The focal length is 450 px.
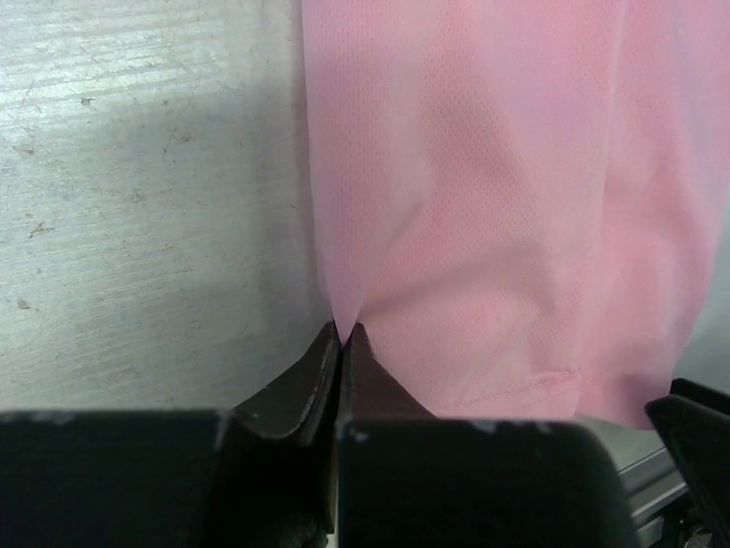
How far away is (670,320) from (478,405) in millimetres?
107

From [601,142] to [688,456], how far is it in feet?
0.406

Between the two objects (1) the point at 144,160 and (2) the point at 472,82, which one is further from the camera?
(2) the point at 472,82

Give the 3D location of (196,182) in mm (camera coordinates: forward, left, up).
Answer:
(122, 45, 26)

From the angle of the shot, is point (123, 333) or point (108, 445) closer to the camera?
point (108, 445)

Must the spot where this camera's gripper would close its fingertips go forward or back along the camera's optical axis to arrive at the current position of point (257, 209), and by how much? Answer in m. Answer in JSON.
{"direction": "back", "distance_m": 0.019}

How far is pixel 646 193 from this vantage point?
0.187 m

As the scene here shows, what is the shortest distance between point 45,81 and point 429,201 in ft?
0.351

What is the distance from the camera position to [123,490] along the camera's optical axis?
0.030 m

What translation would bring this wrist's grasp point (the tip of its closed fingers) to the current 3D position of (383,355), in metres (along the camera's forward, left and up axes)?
(0.008, -0.012, -0.010)

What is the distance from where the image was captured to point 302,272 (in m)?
0.142

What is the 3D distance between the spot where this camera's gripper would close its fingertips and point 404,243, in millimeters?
34

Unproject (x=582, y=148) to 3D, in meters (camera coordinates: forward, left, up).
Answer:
(0.165, -0.081, 0.048)

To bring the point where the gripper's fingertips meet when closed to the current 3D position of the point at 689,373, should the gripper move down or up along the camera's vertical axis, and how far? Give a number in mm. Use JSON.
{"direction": "down", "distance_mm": 37}

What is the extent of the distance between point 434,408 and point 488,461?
14.5cm

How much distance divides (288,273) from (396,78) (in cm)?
6.6

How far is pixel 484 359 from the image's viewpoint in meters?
0.172

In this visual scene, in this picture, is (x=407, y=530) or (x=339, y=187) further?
(x=339, y=187)

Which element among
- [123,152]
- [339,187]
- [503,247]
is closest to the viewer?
[123,152]

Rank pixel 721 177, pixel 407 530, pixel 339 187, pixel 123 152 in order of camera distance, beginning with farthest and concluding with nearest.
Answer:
pixel 721 177 > pixel 339 187 > pixel 123 152 > pixel 407 530

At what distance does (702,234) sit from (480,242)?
0.398 ft

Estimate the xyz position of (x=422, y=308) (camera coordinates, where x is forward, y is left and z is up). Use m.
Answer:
(0.157, -0.021, -0.010)

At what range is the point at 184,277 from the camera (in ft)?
0.420

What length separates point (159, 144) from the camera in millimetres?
116

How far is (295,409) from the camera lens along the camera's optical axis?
0.077 metres

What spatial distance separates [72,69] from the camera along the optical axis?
104 millimetres

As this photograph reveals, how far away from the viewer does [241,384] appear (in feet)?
0.475
